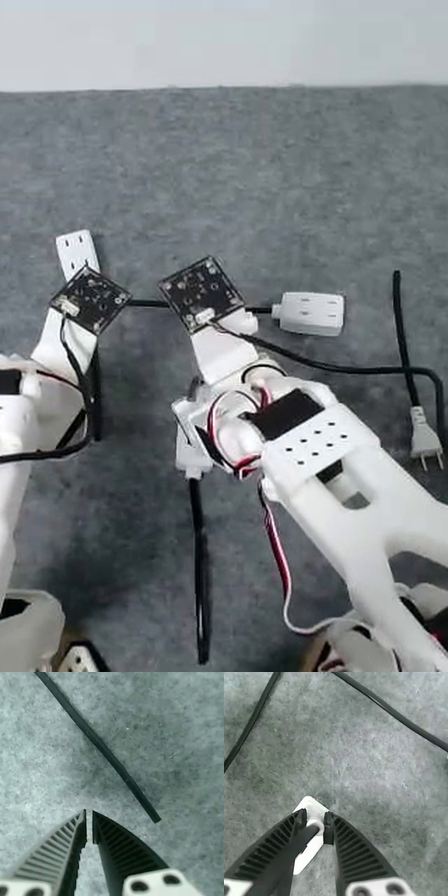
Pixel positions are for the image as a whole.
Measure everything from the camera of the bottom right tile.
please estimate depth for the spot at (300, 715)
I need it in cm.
17.1
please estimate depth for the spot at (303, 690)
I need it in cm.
17.2
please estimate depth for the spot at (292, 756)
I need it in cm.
17.0
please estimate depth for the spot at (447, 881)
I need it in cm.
16.6
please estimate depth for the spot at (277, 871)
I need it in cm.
8.3
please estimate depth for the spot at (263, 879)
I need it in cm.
7.8
